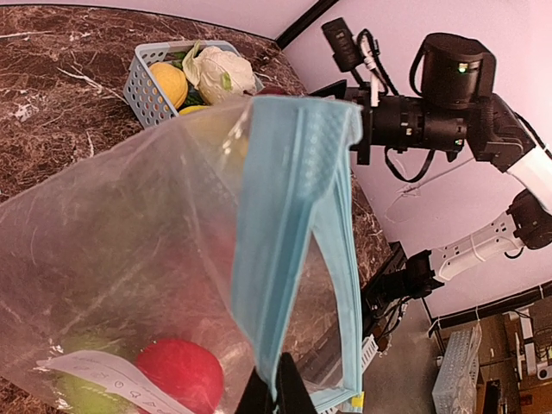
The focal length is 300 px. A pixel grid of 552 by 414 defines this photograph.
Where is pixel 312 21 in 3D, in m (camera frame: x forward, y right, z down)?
(0.792, 0.138, -0.584)

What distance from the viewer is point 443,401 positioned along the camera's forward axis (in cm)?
56.4

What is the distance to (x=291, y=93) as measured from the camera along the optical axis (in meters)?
0.721

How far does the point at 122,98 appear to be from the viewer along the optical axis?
378mm

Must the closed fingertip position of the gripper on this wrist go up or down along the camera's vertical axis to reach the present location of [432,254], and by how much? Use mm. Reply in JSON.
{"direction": "down", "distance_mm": 39}

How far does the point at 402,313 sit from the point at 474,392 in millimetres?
332

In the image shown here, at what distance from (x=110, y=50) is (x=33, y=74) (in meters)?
0.144

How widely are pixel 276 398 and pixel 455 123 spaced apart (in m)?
0.296

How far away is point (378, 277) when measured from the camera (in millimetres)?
640

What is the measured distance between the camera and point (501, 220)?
1.351ft

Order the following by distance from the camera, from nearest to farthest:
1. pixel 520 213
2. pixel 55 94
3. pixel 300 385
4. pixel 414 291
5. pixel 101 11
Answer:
pixel 300 385 < pixel 55 94 < pixel 520 213 < pixel 101 11 < pixel 414 291

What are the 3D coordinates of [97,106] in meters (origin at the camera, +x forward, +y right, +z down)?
(0.344, -0.236, -0.140)

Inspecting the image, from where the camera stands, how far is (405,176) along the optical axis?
75.2 centimetres

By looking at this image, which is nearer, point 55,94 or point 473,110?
point 473,110

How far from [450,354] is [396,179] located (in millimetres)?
549

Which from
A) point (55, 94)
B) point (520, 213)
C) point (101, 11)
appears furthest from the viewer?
point (101, 11)

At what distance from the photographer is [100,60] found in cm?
37.2

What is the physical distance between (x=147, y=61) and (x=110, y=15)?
0.679ft

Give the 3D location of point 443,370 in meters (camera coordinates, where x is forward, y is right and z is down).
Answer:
(0.647, 0.495, 0.458)

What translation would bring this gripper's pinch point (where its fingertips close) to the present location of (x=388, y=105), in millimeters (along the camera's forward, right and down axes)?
(180, 120, -158)

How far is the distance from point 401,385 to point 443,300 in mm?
320

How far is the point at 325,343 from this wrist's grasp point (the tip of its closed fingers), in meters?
0.405

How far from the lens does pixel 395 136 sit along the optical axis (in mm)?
280

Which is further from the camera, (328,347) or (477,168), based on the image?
(477,168)

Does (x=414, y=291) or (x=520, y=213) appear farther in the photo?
(x=414, y=291)

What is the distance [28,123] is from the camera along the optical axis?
0.879 ft

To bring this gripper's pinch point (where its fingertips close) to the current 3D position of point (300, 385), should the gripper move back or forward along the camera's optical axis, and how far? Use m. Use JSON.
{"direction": "back", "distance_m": 0.022}
